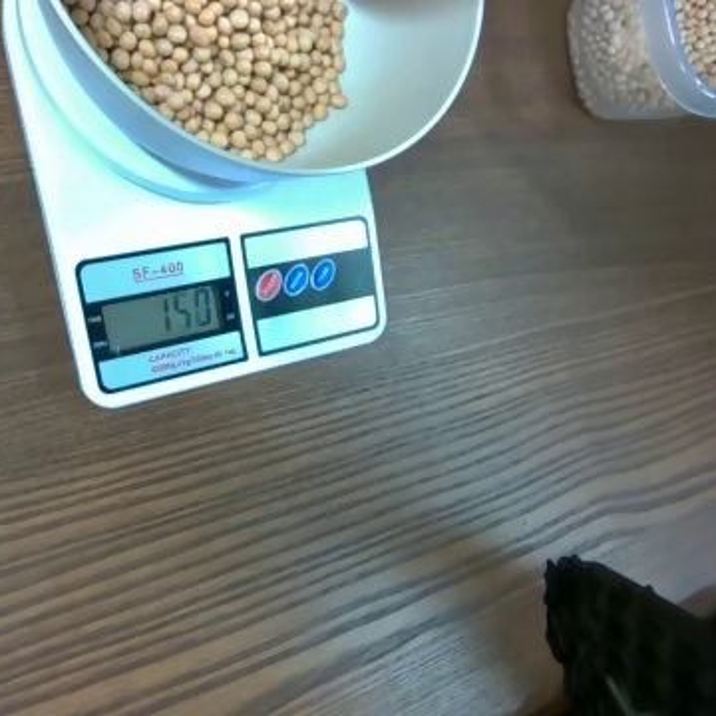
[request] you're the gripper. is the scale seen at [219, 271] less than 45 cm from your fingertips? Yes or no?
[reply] yes
